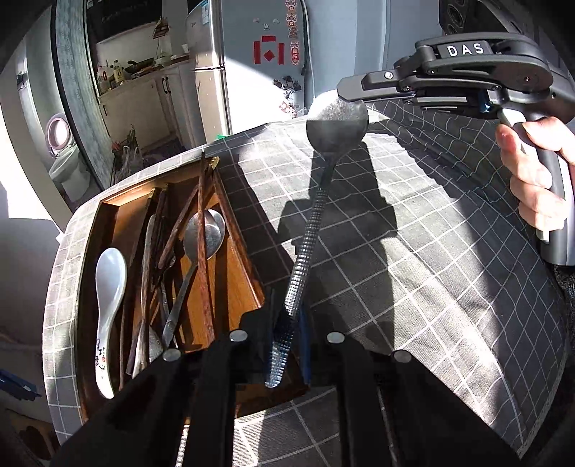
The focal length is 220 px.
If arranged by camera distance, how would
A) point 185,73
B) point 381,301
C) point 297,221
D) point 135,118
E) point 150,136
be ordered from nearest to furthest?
1. point 381,301
2. point 297,221
3. point 185,73
4. point 135,118
5. point 150,136

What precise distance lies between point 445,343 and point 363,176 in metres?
0.226

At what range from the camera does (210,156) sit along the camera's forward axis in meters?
0.309

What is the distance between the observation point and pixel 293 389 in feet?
0.334

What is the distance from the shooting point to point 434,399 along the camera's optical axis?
4.0cm

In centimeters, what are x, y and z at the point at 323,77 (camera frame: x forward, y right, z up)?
(75.2, 16.1, 68.7)

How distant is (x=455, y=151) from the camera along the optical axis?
0.280m

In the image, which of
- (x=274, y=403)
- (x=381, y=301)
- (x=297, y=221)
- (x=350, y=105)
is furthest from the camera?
(x=297, y=221)

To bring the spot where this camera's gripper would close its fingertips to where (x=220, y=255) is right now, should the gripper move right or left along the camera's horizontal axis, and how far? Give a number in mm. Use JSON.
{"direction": "left", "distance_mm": 56}

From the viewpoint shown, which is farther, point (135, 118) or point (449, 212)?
point (135, 118)

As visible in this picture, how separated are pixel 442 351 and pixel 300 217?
18.8 centimetres

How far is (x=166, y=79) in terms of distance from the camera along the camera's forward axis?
3.396 ft

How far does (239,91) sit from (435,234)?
0.811 m

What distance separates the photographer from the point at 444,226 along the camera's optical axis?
21.5 centimetres

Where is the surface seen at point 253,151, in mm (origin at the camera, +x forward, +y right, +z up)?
(313, -48, 130)

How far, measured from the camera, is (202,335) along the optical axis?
142 millimetres

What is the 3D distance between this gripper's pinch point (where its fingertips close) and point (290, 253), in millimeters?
71

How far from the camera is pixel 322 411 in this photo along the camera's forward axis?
0.112 metres

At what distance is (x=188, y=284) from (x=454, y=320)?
0.765 ft

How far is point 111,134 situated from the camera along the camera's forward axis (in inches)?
51.36

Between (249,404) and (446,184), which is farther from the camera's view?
(446,184)

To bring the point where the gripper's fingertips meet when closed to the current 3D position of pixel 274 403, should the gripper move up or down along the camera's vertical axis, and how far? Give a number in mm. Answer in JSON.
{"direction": "down", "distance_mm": 56}

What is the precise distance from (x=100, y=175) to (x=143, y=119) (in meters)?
0.816

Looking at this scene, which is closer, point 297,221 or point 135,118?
point 297,221

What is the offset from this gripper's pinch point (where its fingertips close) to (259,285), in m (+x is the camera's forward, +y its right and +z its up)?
(0.017, -0.018, 0.002)

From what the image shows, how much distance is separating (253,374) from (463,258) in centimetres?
24.0

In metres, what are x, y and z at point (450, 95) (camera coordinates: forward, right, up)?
(0.103, 0.122, 0.106)
